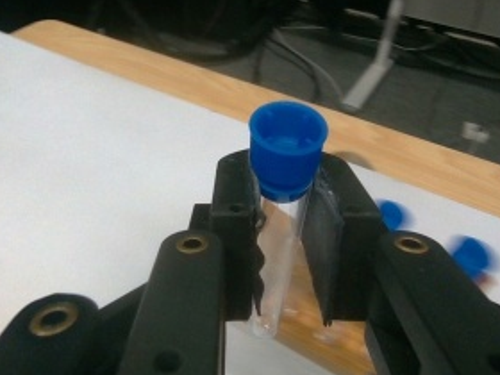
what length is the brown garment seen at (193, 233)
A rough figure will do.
Not visible

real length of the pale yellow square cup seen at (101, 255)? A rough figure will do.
No pale yellow square cup visible

